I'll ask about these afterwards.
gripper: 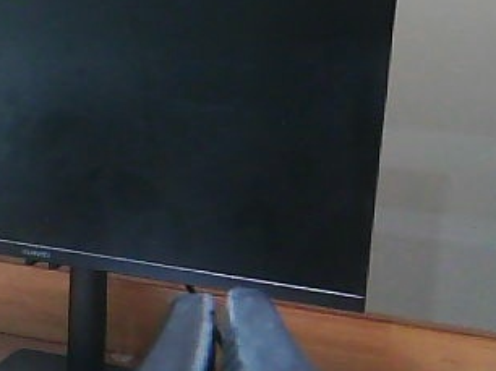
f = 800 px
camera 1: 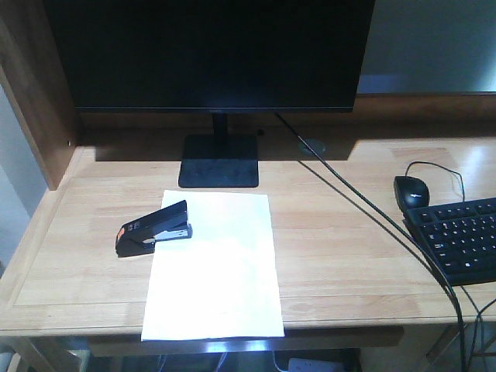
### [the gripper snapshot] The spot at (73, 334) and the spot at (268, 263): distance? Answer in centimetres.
My estimate is 25.1 cm.

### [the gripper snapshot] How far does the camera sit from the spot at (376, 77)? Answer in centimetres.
About 57.0 cm from the camera.

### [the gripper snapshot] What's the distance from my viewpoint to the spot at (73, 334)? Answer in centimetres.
The depth is 76.5 cm.

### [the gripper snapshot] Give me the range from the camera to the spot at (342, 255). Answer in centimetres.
Close to 59.5 cm.

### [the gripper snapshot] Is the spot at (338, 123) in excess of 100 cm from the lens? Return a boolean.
false

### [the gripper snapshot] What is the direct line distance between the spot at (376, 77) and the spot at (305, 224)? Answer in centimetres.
Roughly 12.0 cm in a straight line.

